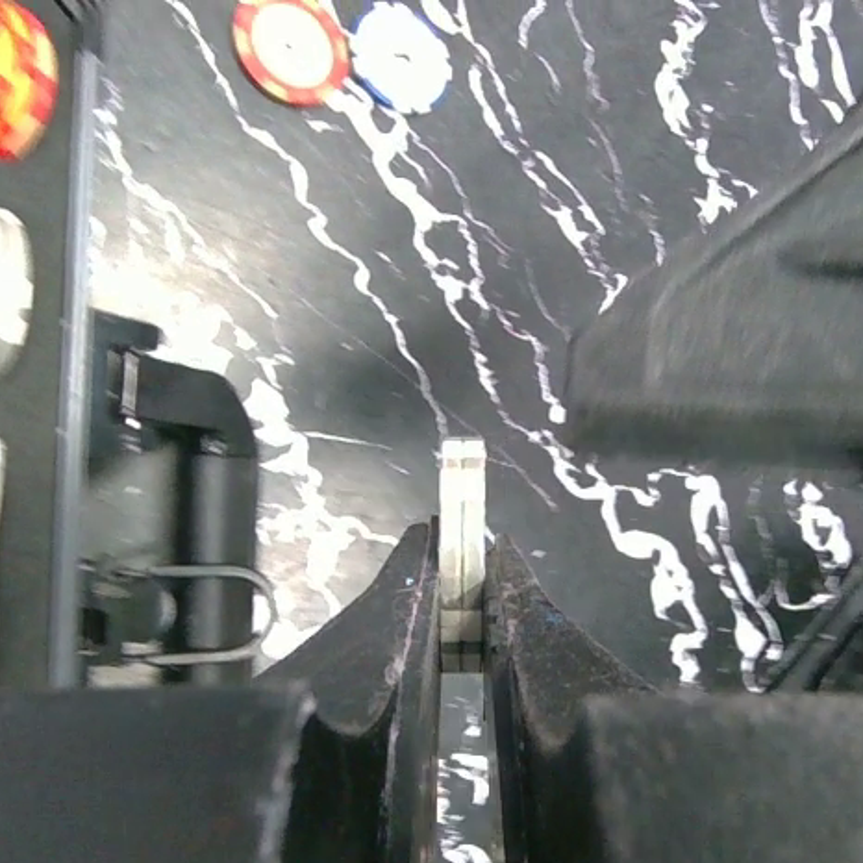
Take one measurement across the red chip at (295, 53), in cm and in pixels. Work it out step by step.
Actual size ≈ 4.0 cm
Opposite edges: (236, 53), (349, 53)
Size in the image = 349 − 236 = 113 px
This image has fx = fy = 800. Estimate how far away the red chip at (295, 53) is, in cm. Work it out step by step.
Depth = focal length × actual size ÷ size in the image = 800 × 4.0 ÷ 113 = 28.3 cm
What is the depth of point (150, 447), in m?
0.207
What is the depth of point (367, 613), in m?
0.100
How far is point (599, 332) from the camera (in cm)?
11.4
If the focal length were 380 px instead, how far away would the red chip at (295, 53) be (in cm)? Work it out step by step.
Depth = focal length × actual size ÷ size in the image = 380 × 4.0 ÷ 113 = 13.5 cm
